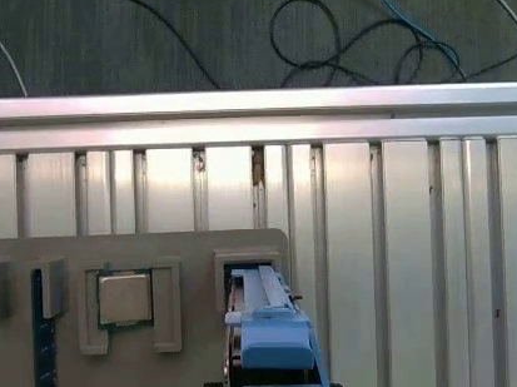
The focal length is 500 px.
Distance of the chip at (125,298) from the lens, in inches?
12.4
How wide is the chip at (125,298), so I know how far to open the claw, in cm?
3.2
